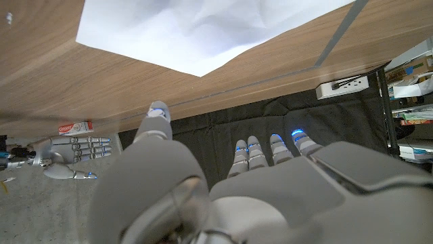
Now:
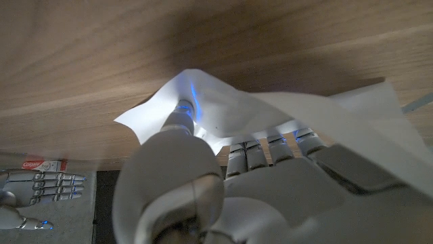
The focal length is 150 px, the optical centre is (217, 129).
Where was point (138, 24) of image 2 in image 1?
out of view
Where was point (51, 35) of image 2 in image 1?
out of view
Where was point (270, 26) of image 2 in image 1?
out of view
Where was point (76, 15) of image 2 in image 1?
out of view
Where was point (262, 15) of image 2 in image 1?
out of view
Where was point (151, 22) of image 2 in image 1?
out of view
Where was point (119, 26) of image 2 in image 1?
out of view
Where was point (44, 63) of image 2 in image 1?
out of view
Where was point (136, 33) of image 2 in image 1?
out of view
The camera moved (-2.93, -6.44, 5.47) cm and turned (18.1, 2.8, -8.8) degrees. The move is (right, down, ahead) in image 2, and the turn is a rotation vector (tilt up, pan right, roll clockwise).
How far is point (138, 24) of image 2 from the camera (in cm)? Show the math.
Match in image 1: out of view, so can't triangulate
Depth ≈ 6.4 cm
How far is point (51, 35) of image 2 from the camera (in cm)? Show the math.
Match in image 1: out of view, so can't triangulate
Depth ≈ 6.8 cm
